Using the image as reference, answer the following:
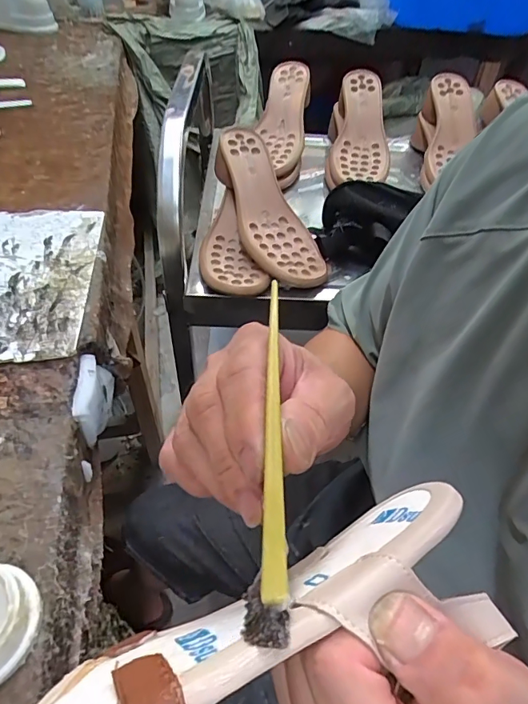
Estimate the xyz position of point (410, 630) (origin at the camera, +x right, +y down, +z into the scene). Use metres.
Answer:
(0.042, 0.079, 0.129)

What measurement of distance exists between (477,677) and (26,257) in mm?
655

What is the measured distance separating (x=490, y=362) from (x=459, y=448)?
6.4cm

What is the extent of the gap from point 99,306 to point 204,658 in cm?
49.8

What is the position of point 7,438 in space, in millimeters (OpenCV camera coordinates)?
(-246, 83, 436)

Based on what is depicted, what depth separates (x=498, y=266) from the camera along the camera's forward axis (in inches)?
10.43

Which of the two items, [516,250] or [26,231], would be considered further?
[26,231]

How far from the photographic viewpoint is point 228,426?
0.544 ft

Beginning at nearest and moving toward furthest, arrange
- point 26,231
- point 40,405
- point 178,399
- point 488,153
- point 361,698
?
point 361,698
point 488,153
point 40,405
point 26,231
point 178,399

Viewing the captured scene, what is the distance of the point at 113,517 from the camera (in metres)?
1.066

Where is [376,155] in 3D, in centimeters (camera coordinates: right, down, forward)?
(18.1, -31.7, 73.1)

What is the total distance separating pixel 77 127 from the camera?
35.08 inches

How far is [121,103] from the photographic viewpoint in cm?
102.9

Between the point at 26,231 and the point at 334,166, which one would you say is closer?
the point at 26,231

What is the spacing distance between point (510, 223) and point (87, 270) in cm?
50.1

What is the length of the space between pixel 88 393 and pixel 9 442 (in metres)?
0.087

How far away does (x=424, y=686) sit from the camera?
12.0 cm

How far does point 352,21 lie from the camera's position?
4.911ft

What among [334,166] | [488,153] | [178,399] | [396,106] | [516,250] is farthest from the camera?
[396,106]

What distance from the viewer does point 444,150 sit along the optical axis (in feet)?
2.450

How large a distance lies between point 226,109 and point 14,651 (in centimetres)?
165.0

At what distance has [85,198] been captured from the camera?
27.80 inches

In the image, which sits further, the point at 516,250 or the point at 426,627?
the point at 516,250
